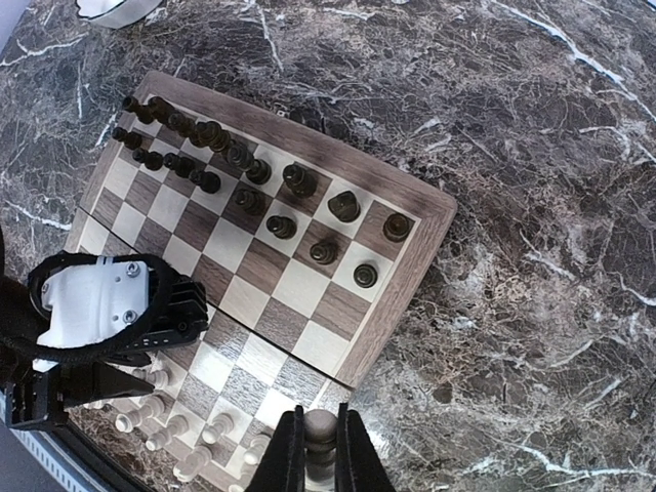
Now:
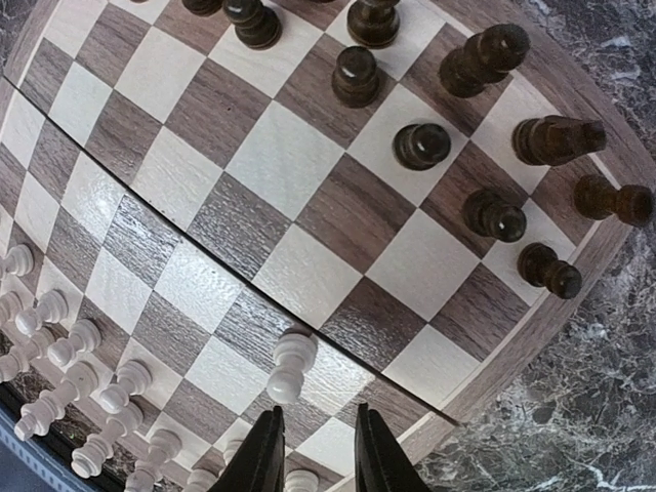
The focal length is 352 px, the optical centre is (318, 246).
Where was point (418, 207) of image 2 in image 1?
[291, 257]
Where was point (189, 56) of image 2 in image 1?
[181, 199]
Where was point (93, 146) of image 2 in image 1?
[138, 246]
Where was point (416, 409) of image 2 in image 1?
[318, 378]
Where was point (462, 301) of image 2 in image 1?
[327, 305]
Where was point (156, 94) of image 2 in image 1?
[167, 218]
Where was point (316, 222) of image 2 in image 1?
[245, 272]
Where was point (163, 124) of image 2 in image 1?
[172, 233]
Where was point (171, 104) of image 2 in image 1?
[175, 222]
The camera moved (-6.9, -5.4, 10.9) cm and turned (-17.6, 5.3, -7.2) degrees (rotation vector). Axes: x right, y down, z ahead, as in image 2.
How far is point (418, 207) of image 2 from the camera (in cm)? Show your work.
Match in image 1: (291, 257)
Lens distortion: small
Corrected for the turn = (291, 257) rotated by (17.6, -5.3, 7.2) degrees = (262, 140)
Parallax in x = 262 - 418 = -156 px
Pixels from centre = 262 - 318 = -56 px
Depth = (focal length × move right - pixels from centre × move ahead) / parallax = (352 × (-6.9) - (-56) × 10.9) / (-156) = (-2428.8 - (-610.4)) / (-156) = -1818.4 / (-156) = 11.7 cm
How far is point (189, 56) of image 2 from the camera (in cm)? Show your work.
Match in image 1: (181, 199)
Lens distortion: too large to triangulate
Estimated depth ≈ 11.0 cm
